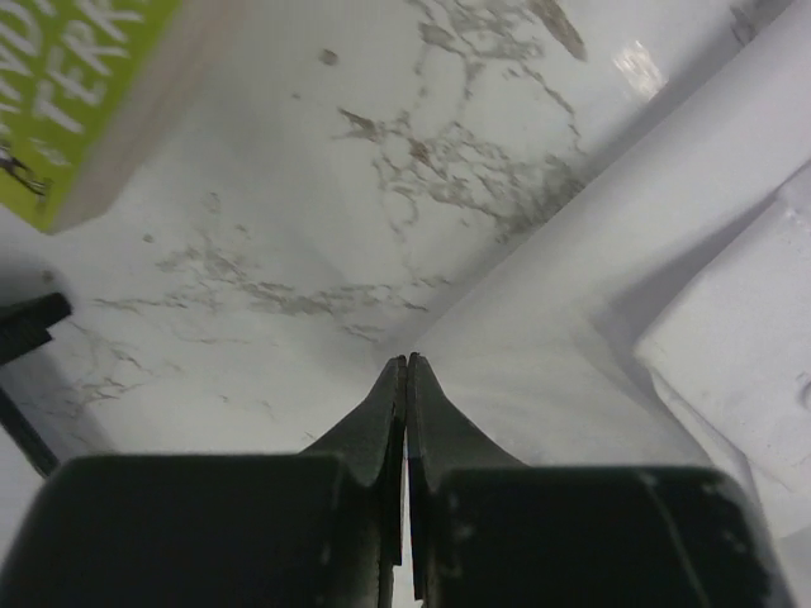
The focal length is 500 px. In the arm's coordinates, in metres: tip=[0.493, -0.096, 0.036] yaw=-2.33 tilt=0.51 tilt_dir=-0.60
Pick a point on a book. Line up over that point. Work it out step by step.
Book: pixel (99, 75)
Going straight down, the gripper lands at: (412, 340)
Gap right in the picture ≈ -0.053 m
Gap up in the picture ≈ 0.079 m
Picture right, in the arm's axes = (cos(yaw), sin(yaw)) = (cos(-2.33), sin(-2.33)) = (-0.688, -0.725)
Picture up, in the arm's axes = (-sin(yaw), cos(yaw)) = (0.725, -0.688)
Move = gap right × picture right + gap up × picture up = -0.053 × (-0.688, -0.725) + 0.079 × (0.725, -0.688) = (0.094, -0.016) m
Target = tip + move = (0.493, -0.096) + (0.094, -0.016) = (0.587, -0.112) m
Distance to move = √(0.094² + (-0.016)²) = 0.095 m
Lined up already (within 0.02 m)? 0.095 ≥ 0.02, so no
